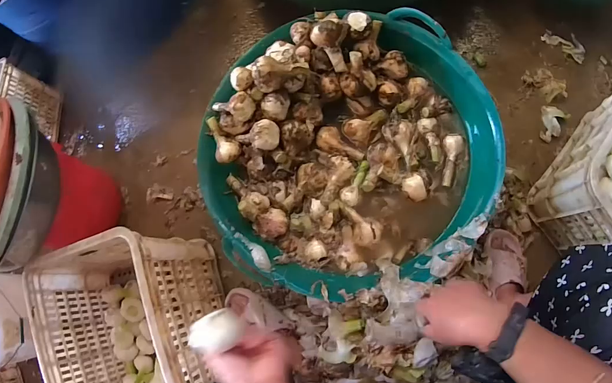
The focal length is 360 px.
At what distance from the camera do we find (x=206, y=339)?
373 mm

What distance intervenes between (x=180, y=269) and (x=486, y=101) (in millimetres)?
651

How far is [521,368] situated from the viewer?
29.8 cm

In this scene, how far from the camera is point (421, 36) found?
2.054 feet

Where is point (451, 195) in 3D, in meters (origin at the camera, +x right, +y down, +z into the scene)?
(0.278, 0.008, 0.644)

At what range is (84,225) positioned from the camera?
2.267ft

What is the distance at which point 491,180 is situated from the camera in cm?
57.6

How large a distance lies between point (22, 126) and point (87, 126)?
51.0cm

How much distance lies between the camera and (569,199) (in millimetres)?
508

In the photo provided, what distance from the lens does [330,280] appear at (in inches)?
24.42

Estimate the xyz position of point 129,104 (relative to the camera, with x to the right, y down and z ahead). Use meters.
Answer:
(-0.506, -0.251, 0.927)

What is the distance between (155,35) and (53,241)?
0.68m

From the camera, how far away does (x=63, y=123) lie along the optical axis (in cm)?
99.4

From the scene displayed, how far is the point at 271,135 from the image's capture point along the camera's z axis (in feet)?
2.04

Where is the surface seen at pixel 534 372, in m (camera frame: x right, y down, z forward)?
(0.246, 0.190, 0.286)
